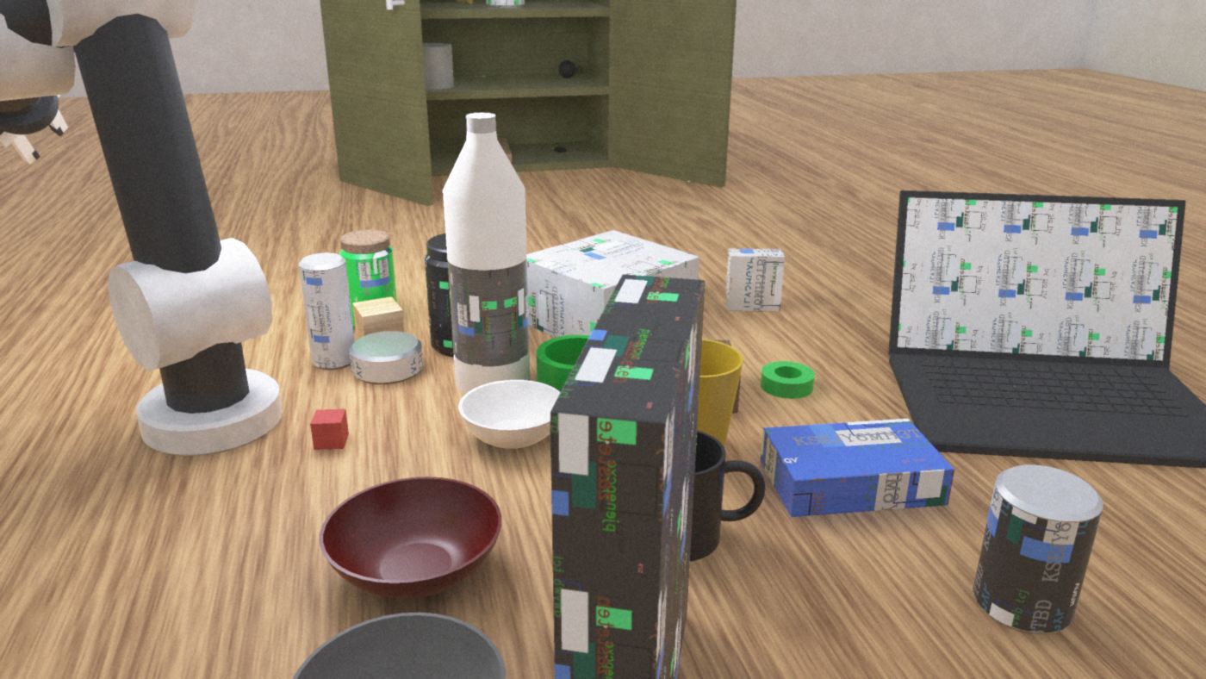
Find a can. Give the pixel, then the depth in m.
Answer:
(1036, 548), 0.673 m

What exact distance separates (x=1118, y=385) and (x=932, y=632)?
526 millimetres

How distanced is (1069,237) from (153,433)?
105.3 centimetres

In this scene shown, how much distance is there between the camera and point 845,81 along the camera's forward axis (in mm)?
3335

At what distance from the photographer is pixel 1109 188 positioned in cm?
195.0

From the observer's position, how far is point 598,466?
0.446 m

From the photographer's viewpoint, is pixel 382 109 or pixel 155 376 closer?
pixel 155 376

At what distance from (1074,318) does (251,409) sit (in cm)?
95.4

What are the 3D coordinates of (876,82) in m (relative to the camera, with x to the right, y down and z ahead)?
(0.985, -0.926, 3.321)

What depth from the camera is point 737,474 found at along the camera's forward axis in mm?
909

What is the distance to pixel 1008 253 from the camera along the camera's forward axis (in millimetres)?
1119

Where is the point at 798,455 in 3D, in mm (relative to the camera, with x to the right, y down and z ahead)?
(184, 109, 866)

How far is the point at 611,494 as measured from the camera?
0.451 m

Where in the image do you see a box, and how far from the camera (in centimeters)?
(854, 467), 84.7 centimeters

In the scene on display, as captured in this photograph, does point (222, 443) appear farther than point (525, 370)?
No

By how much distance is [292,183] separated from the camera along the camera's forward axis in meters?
1.936

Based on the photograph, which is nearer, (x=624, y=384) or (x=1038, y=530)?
(x=624, y=384)

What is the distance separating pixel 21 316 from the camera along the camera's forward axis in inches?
49.82

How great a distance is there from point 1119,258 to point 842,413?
40.4 centimetres
